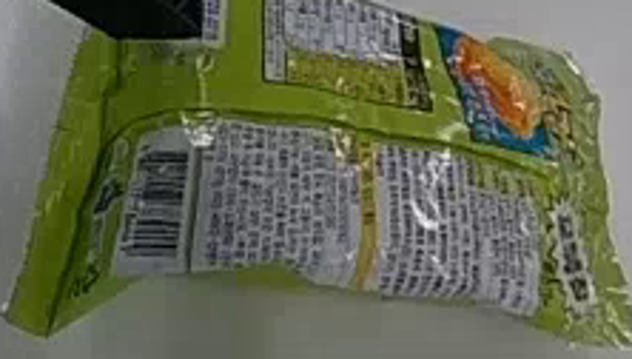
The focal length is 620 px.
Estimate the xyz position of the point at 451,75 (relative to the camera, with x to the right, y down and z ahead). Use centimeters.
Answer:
(5.7, -4.4, 25.8)

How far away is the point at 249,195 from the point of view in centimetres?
20.8

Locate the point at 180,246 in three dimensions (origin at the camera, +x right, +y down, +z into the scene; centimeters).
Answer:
(-4.0, 2.1, 20.0)

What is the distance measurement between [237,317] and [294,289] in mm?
25

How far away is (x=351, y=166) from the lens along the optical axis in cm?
22.0

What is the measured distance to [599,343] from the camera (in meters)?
0.242

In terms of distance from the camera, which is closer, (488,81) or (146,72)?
(146,72)

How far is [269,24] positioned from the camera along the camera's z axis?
24.4 centimetres

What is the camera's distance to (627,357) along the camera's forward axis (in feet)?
0.876

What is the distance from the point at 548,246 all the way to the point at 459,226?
45 millimetres

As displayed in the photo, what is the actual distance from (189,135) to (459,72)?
0.379ft

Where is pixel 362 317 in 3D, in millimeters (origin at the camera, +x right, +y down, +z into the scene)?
(20, 56, 251)

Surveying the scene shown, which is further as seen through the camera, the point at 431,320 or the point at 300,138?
the point at 431,320

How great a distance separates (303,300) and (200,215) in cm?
6.7

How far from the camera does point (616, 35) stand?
37.9 centimetres

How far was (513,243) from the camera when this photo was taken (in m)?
0.232

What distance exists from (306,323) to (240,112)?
86mm

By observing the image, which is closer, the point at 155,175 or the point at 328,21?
the point at 155,175

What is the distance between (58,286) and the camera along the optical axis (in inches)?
8.44

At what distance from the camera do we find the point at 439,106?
0.808 feet

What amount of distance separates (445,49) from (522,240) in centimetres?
9.0
